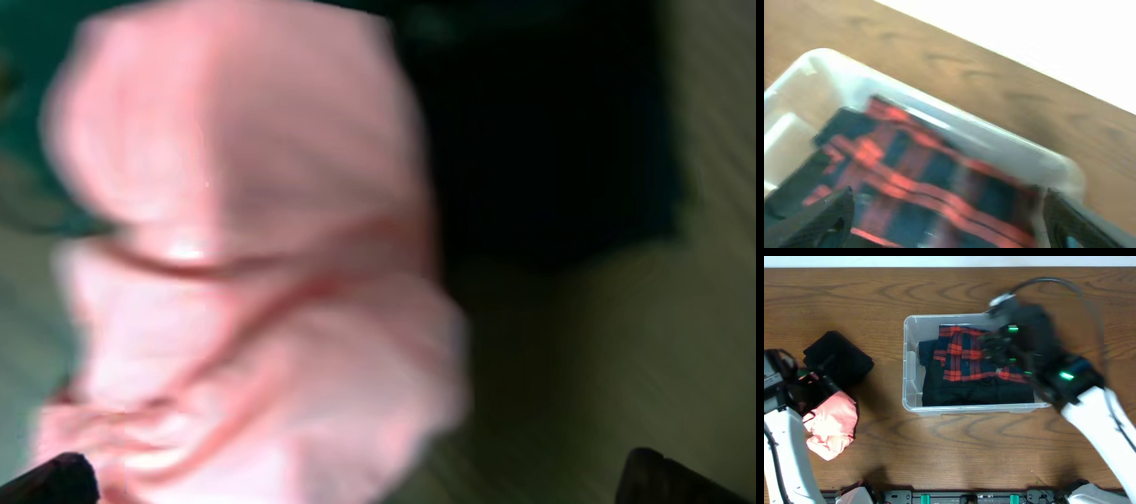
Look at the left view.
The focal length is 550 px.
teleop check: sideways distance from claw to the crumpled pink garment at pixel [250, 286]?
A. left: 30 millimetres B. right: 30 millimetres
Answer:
A
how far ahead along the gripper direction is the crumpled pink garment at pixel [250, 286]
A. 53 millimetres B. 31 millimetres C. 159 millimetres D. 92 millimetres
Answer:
D
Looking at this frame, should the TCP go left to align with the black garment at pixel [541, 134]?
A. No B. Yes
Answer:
A
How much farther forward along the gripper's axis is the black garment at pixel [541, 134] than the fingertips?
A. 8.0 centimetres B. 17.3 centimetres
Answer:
B
